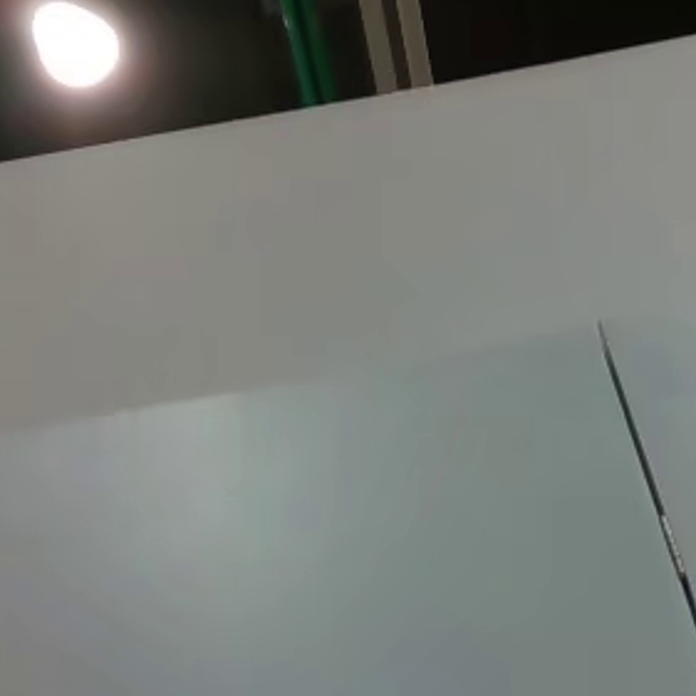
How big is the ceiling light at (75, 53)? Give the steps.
Real size ≈ 14.9 cm
Edges: (75, 6), (75, 87)
Apparent size = 87 - 6 = 81 px
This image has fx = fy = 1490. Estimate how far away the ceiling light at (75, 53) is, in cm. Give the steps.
Depth = focal length · real size / apparent size = 1490 · 14.9 / 81 = 274.1 cm
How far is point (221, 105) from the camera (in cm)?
294.5
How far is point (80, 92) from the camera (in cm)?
294.5
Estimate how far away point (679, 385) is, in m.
0.868
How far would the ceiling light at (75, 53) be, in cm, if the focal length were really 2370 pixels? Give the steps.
Depth = focal length · real size / apparent size = 2370 · 14.9 / 81 = 436.0 cm
